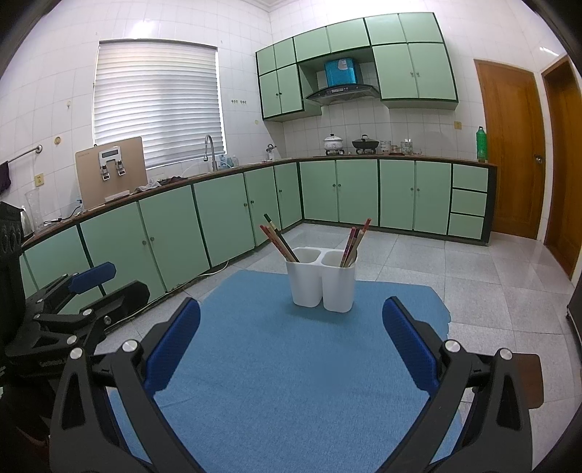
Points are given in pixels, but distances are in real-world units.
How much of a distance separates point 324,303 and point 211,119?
2.289 m

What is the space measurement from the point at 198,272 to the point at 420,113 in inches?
106.00

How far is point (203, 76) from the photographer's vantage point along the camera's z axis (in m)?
1.792

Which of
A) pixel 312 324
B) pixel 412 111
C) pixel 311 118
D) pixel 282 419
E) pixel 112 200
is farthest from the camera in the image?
pixel 311 118

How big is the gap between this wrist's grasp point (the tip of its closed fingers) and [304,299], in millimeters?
379

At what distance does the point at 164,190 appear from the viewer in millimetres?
1288

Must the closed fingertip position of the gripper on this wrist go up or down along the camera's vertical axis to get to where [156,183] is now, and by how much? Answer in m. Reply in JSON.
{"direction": "up", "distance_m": 0.417}

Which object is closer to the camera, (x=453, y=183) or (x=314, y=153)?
(x=453, y=183)

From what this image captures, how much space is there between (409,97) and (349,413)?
2.273m

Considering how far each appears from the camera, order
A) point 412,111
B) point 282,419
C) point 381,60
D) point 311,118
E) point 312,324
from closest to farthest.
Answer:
1. point 282,419
2. point 312,324
3. point 381,60
4. point 412,111
5. point 311,118

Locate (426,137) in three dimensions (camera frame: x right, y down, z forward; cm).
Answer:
(147.0, -110.5, 193.9)

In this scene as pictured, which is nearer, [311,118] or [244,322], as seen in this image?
[244,322]

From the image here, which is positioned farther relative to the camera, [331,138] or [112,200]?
[331,138]

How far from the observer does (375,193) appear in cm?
206.3

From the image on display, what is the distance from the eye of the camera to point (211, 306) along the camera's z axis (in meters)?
0.534

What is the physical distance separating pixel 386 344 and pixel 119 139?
2147mm

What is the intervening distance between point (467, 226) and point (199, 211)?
7.569ft

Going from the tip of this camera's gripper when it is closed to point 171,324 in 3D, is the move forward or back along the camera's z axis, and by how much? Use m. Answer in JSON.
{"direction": "back", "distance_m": 0.050}

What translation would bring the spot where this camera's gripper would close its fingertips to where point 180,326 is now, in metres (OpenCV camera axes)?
(-0.050, 0.002, -0.046)

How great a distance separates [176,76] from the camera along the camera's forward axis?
1551 mm

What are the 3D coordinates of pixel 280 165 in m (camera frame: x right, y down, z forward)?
(-0.120, -0.746, 2.213)

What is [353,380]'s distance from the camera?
0.304 metres

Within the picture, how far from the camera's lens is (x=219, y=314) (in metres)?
0.500

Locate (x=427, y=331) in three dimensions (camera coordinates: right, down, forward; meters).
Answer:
(0.055, 0.038, 0.073)

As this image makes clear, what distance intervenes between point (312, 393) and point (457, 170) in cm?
203.7

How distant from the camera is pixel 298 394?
29.2cm

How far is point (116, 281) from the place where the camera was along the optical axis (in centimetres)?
107.1
